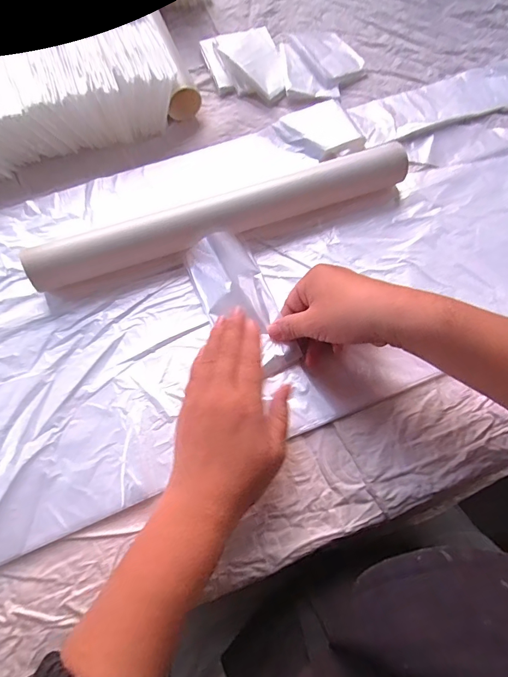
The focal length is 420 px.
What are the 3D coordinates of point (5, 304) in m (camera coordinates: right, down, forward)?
(-0.219, -0.030, 0.369)

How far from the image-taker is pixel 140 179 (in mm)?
423

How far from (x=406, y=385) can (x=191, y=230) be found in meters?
0.246

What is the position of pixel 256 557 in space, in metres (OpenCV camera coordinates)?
(0.002, 0.163, 0.311)

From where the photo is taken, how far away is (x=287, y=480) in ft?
1.081

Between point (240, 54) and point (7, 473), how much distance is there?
48.2 cm

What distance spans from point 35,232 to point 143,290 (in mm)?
121

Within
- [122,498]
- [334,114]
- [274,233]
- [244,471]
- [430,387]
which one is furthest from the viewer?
[334,114]

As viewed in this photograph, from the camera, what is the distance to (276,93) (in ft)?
1.532

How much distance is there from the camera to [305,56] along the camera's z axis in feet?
1.595

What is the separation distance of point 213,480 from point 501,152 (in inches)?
17.66

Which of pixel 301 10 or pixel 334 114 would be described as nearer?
pixel 334 114

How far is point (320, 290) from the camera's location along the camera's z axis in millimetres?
321

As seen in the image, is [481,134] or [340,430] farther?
[481,134]

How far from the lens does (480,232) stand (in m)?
0.414

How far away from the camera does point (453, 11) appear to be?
1.766ft

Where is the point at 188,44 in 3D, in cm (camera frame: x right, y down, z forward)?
(-7.9, -35.2, 50.1)

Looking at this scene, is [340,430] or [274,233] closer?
[340,430]

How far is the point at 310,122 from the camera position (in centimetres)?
45.7

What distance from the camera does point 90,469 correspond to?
32.2cm

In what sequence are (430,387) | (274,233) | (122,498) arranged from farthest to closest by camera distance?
(274,233) → (430,387) → (122,498)

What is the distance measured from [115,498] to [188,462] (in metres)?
0.083

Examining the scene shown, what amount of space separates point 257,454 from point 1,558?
198 millimetres
